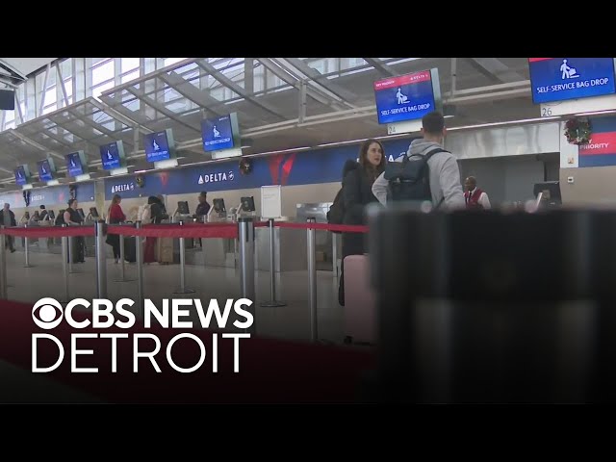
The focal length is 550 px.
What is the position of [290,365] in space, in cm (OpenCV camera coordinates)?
(-8, 58, 235)

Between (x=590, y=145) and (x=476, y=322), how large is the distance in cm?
808

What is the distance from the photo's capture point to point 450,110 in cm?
842

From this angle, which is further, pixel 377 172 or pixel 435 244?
pixel 377 172

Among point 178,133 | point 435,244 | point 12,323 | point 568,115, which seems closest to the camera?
point 435,244

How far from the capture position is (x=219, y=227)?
144 inches

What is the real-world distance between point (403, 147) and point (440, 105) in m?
2.72

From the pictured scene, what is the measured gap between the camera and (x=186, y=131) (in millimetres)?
14773

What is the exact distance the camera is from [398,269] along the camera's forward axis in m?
1.24

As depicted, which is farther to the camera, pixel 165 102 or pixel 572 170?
pixel 165 102

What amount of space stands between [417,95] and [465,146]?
6.99ft

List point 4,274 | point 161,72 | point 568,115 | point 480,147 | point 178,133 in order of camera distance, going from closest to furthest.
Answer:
point 4,274, point 568,115, point 480,147, point 161,72, point 178,133

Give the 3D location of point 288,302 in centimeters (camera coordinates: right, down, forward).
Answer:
(-21, 76, 583)

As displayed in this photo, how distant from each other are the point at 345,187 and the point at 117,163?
44.4ft

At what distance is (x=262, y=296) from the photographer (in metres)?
6.35

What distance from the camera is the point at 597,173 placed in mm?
8148

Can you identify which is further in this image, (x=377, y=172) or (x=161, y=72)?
(x=161, y=72)

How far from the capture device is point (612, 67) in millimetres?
6336

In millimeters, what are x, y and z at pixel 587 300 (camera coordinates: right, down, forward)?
(624, 156, 1222)

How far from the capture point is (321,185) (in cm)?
1262

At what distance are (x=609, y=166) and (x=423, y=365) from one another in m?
8.03

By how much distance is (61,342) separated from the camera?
10.7ft

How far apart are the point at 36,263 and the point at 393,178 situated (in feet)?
37.8
